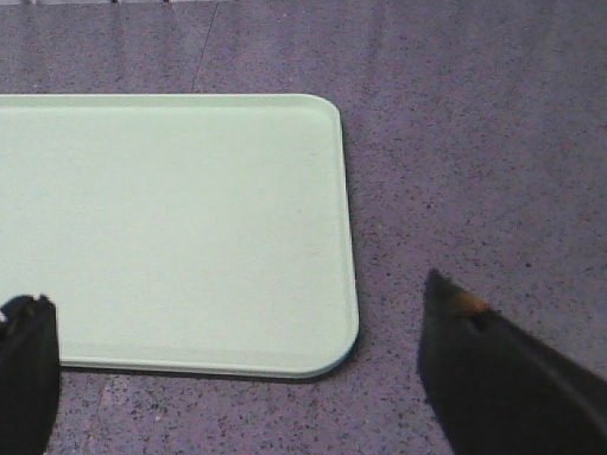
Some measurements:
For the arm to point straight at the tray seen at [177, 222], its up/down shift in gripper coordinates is 100 millimeters down.
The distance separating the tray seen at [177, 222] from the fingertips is 281 millimeters.
